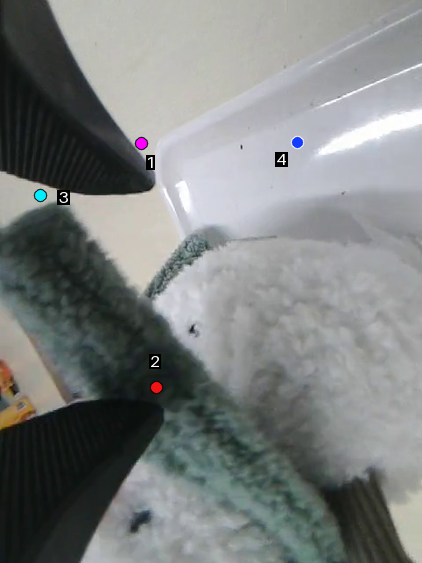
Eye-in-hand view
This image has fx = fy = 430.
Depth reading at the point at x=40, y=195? 49 centimetres
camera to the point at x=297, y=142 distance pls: 22 centimetres
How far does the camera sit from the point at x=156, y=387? 12 centimetres
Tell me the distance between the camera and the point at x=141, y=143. 31 centimetres
